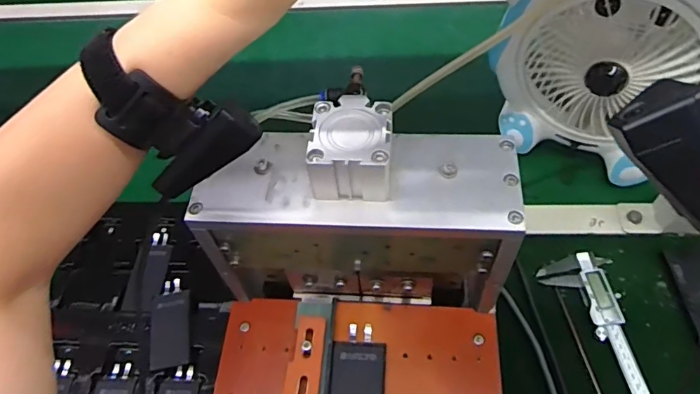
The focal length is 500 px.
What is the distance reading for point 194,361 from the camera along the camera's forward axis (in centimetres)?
53.5

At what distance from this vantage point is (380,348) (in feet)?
1.362

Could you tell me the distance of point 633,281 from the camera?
55.7 cm

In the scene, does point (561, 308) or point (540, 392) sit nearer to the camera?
point (540, 392)

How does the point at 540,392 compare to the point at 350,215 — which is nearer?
the point at 350,215

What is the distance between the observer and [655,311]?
53.4 centimetres

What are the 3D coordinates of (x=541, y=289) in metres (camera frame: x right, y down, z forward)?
(0.214, 0.104, 0.560)

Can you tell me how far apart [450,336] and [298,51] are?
22.56 inches

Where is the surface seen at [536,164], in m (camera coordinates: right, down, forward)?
(0.244, -0.043, 0.656)

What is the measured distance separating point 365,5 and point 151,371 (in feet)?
2.107

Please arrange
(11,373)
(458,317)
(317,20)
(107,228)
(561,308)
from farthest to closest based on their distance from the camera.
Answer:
1. (317,20)
2. (107,228)
3. (561,308)
4. (458,317)
5. (11,373)

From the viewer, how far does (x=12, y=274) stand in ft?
0.862

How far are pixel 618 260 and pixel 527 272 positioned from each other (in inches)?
4.28

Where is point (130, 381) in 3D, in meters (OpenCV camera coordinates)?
(-0.230, 0.194, 0.528)

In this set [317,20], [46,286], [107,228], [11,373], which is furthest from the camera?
[317,20]

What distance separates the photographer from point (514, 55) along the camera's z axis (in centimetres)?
58.1

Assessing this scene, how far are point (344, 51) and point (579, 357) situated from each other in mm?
589

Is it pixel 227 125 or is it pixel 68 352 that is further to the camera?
pixel 68 352

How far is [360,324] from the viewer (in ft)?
1.403

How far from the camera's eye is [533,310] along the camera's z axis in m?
0.535

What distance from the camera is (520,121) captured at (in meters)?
0.638

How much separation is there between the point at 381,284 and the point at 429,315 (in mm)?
55

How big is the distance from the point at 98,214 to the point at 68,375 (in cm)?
33.3
